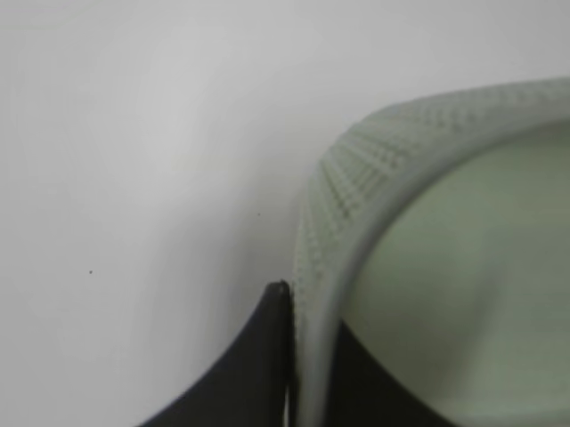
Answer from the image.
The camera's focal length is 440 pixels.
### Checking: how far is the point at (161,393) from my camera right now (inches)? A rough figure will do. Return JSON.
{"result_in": 10}

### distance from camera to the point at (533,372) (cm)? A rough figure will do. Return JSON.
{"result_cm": 17}

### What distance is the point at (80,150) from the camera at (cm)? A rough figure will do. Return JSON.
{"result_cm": 23}

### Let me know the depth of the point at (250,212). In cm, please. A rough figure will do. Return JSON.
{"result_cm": 25}

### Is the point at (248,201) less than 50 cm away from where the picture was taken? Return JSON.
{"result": true}

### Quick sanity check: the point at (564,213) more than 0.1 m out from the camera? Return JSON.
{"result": true}

